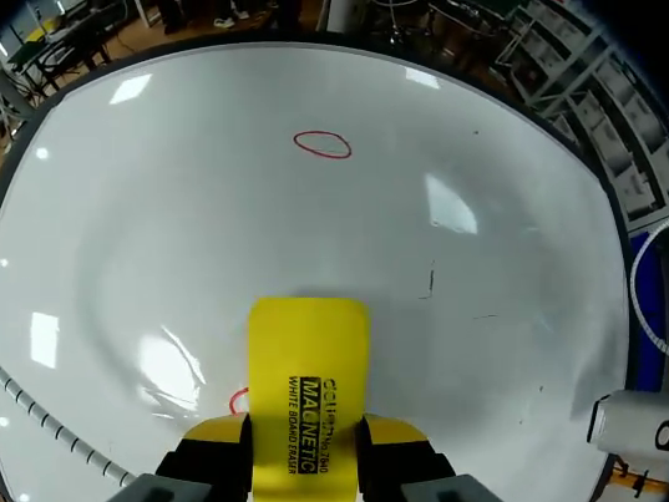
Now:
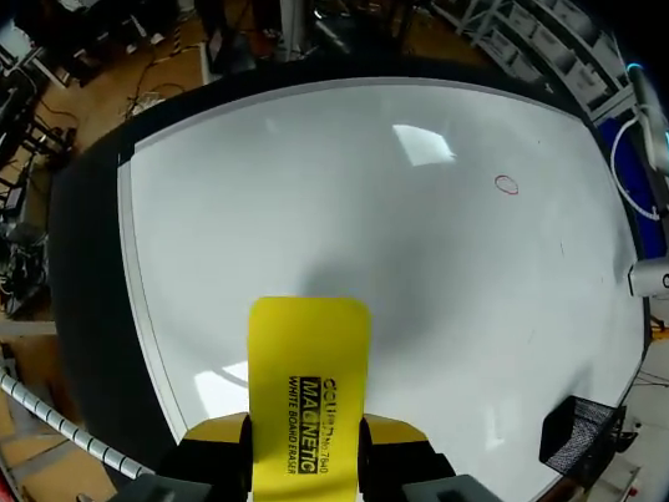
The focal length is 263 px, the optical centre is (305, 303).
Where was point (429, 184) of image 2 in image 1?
[176, 133]
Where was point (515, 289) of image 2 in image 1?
[221, 292]
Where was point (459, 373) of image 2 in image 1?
[91, 355]
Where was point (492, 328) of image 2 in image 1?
[149, 328]
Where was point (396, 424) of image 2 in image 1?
on the gripper
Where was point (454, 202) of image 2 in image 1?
[190, 151]
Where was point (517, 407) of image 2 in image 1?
hidden
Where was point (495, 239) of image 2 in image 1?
[223, 205]
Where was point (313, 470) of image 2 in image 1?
moved
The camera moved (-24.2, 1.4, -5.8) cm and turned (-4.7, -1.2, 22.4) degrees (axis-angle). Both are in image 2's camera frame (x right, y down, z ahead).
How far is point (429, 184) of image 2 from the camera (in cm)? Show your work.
In image 1: (176, 133)
Lens distortion: too large to triangulate
Estimated depth ~ 19.6 cm
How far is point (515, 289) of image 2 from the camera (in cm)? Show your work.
In image 1: (221, 292)
Lens distortion: too large to triangulate
Estimated depth ~ 19.2 cm
